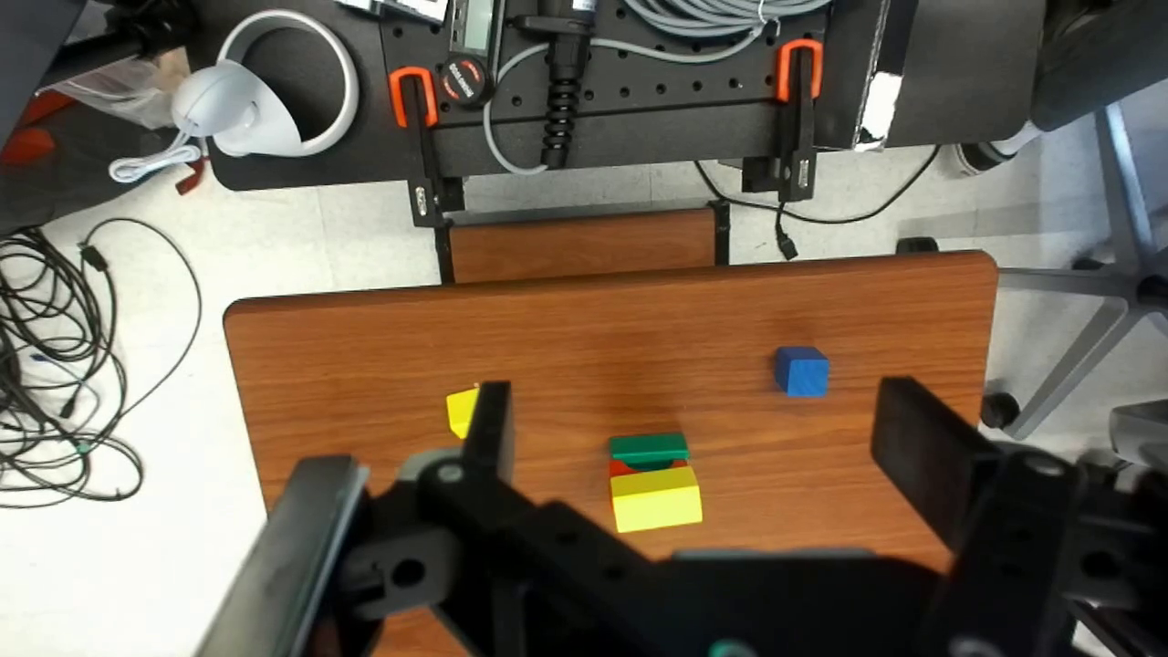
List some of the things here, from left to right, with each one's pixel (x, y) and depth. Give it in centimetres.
black cable: [63, 388], 134.1 cm
plastic bag: [134, 90], 99.2 cm
white ring lamp: [265, 126], 49.1 cm
green block: [636, 450], 53.1 cm
yellow block: [669, 497], 48.0 cm
blue cube: [799, 371], 49.9 cm
office chair: [1132, 288], 106.8 cm

